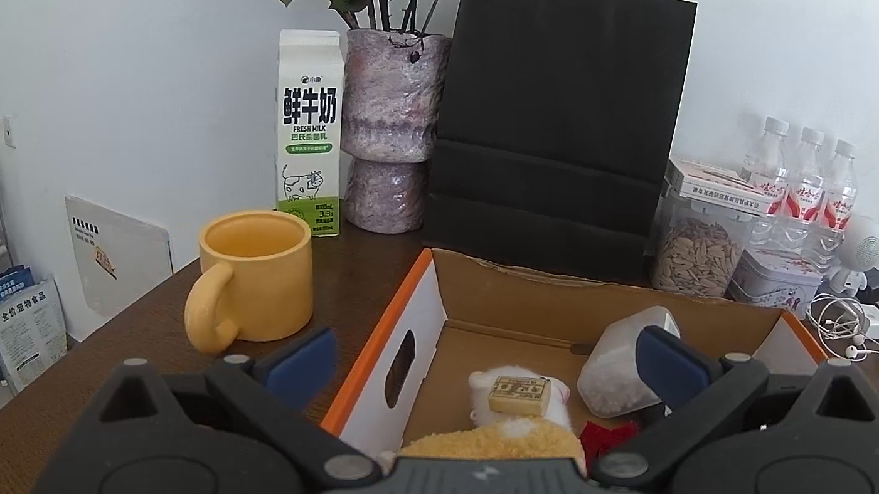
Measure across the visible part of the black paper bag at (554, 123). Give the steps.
Real size ~ 25.2 cm
Edge pixels: (441, 101), (671, 147)
Apparent size = sqrt((671 - 441)**2 + (147 - 101)**2) = 235 px
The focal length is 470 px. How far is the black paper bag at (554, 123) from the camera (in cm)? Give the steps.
Distance from the camera = focal length * real size / apparent size = 470 * 25.2 / 235 = 50.4 cm
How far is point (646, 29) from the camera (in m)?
0.437
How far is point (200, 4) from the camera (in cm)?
61.2
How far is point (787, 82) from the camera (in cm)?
52.0
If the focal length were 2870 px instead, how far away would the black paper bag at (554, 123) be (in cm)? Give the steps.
Distance from the camera = focal length * real size / apparent size = 2870 * 25.2 / 235 = 307.8 cm
